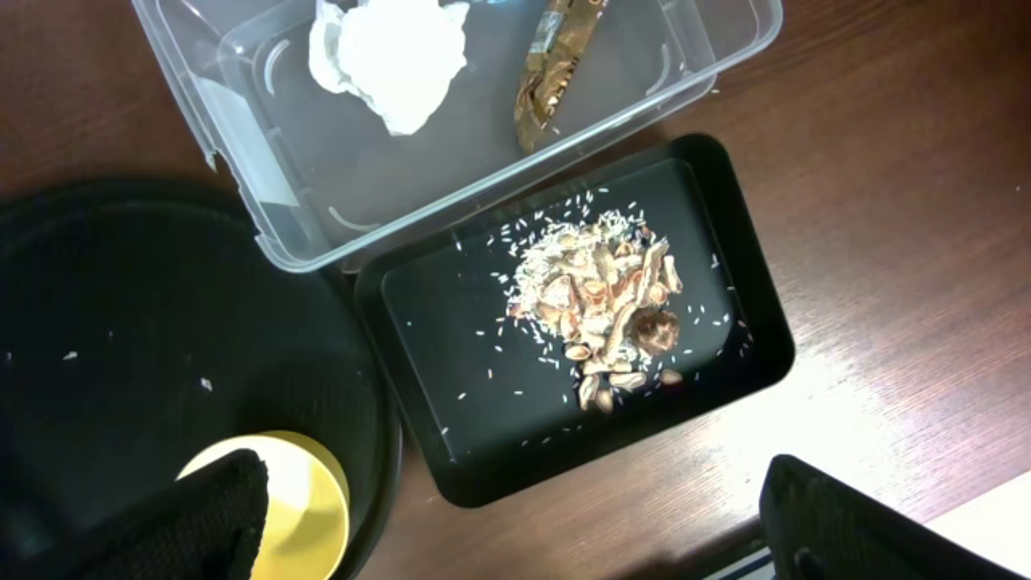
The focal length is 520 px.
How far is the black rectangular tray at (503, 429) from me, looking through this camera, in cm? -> 39.9 cm.
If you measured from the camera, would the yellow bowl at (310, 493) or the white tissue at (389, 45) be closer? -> The white tissue.
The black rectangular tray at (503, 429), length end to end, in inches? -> 10.9 in.
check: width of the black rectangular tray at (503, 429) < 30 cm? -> Yes.
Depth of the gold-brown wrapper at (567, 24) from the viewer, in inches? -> 13.9 in.
